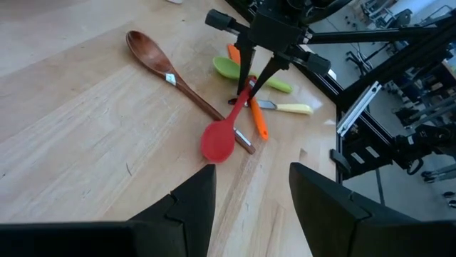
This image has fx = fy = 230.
Q: Which side of the image centre is crowded by the wooden spoon at (144, 48), left or right? Format: JSON
A: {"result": "left"}
Q: Which sideways nudge to the wooden spoon at (144, 48) is the risky one with the red spoon at (217, 138) nearby, right or left from the camera's view? Format: JSON
A: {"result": "right"}
Q: If a loop walks image rows from top to bottom, which of the orange handle at (258, 118) or the wooden spoon at (144, 48) does it hit last? Format: JSON
A: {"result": "the orange handle"}
Q: Suppose the picture is drawn on a screen starting at its bottom row. Which shows up first, the orange handle at (258, 118) or the wooden spoon at (144, 48)? Format: JSON
A: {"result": "the orange handle"}
